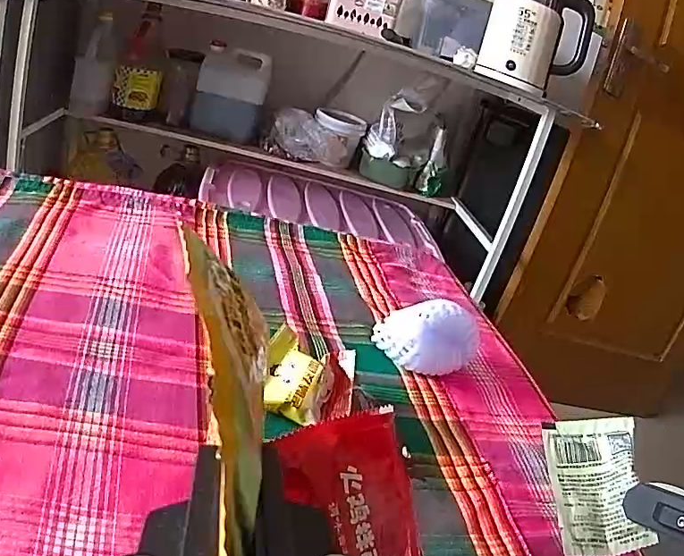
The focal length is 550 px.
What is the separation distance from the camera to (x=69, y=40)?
1.068 metres

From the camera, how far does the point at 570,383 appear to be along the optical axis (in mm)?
1444

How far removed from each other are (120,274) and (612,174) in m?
1.156

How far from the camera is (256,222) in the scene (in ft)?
1.762

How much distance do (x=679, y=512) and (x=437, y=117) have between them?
4.061 feet

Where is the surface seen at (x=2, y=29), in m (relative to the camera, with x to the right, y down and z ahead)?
(-0.578, -0.464, 0.775)

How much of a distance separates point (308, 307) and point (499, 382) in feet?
0.534

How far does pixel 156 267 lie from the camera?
1.313 feet

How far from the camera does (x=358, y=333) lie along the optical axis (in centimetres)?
41.6

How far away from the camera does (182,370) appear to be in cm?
31.0

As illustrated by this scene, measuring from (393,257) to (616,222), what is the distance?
0.920 metres

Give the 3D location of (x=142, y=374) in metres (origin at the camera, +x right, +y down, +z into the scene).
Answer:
(-0.112, 0.054, 0.294)

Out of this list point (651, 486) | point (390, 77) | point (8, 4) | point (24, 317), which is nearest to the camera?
point (651, 486)

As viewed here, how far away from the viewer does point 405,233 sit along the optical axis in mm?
1256

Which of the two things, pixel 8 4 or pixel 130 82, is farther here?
pixel 130 82

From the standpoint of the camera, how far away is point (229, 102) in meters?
1.200

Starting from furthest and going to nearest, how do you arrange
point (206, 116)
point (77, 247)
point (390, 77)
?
point (390, 77), point (206, 116), point (77, 247)

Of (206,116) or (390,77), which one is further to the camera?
(390,77)

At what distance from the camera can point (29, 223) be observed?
1.302ft

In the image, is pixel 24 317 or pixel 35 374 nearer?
pixel 35 374

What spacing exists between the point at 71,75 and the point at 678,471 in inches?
78.99

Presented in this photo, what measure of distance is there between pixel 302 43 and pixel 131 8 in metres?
0.432

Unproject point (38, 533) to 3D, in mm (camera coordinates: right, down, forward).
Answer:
(-120, 104, 181)
